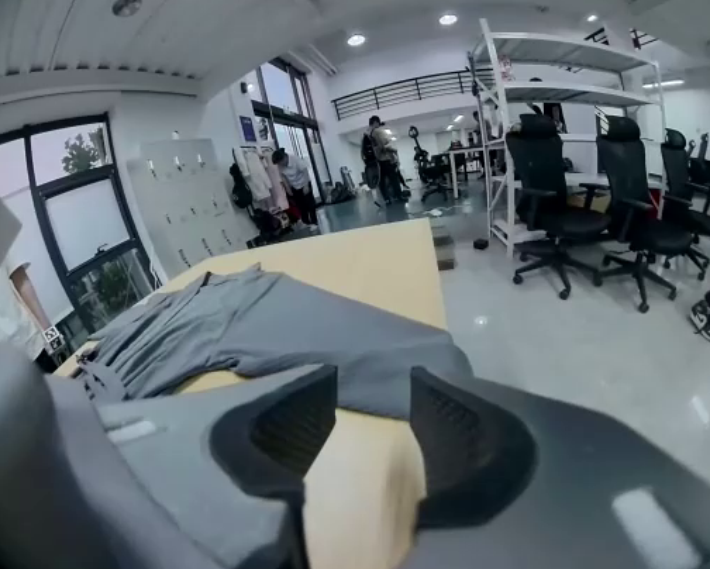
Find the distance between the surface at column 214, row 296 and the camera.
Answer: approx. 17 inches
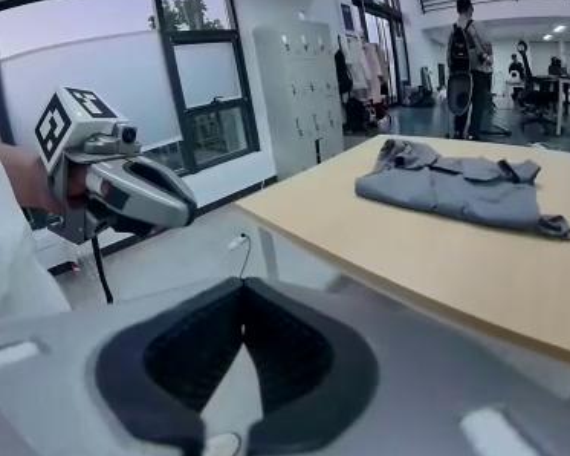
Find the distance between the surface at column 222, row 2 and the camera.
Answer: approx. 72 inches
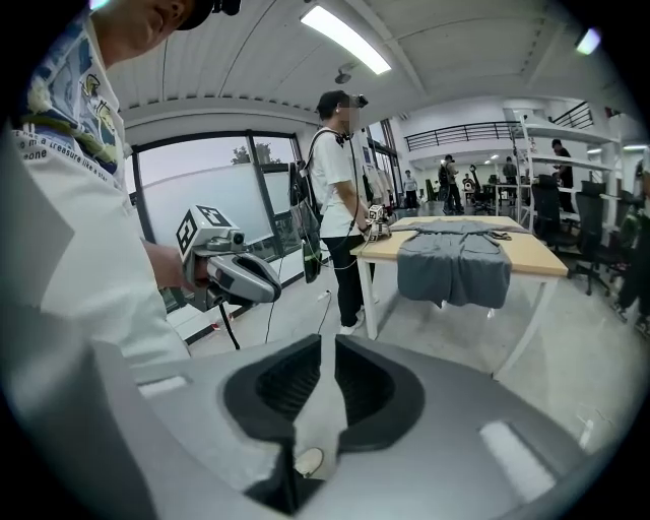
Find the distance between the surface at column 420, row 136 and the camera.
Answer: approx. 215 inches
